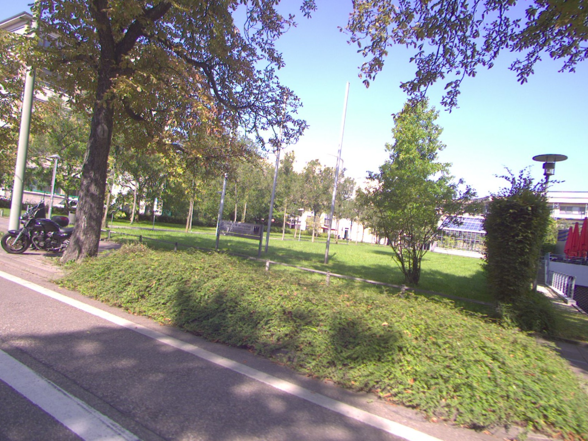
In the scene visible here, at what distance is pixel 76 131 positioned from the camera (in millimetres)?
26240

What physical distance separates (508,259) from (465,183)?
375cm

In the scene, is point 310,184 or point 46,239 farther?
point 310,184

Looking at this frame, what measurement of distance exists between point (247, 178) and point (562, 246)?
35.9 metres

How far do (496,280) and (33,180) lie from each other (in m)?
31.5

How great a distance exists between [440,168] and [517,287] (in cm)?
1715

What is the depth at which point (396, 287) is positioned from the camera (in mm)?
11326

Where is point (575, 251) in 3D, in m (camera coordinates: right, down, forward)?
(25.82, 2.76, 32.69)

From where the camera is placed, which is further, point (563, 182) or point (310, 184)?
point (310, 184)

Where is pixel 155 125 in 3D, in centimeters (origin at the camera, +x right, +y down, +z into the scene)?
(-424, -279, 1128)

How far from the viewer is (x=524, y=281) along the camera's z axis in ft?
27.0

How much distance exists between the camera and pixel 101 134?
8.89m

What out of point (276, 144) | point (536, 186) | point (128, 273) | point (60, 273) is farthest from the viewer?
point (276, 144)

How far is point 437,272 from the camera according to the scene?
17.8 m

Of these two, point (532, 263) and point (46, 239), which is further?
point (46, 239)

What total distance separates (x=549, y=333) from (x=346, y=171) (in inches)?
1521

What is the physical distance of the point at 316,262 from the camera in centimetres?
1673

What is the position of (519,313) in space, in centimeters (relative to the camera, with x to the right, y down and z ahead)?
(491, 195, 774)

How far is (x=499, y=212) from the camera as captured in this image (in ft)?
27.7

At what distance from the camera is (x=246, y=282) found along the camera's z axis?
575 cm

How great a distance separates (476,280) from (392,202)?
799cm

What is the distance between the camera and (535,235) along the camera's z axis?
8.32m

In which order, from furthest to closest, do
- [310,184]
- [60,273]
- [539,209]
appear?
[310,184], [539,209], [60,273]
